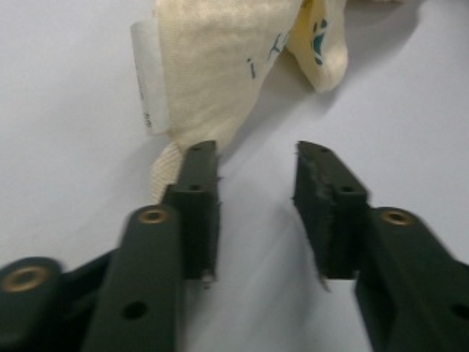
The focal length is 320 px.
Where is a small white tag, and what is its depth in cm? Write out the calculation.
Location: (144, 30)
Endpoints: (143, 22), (157, 134)
Apparent size = √((157 - 143)² + (134 - 22)²) = 113 px
Real size ≈ 2.9 cm
Depth = focal length × real size / apparent size = 320 × 2.9 / 113 = 8.2 cm
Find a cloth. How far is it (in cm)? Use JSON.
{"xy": [226, 37], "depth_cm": 8.8}
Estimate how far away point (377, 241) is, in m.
0.066
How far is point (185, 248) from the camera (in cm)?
7.6
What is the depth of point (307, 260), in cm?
10.8
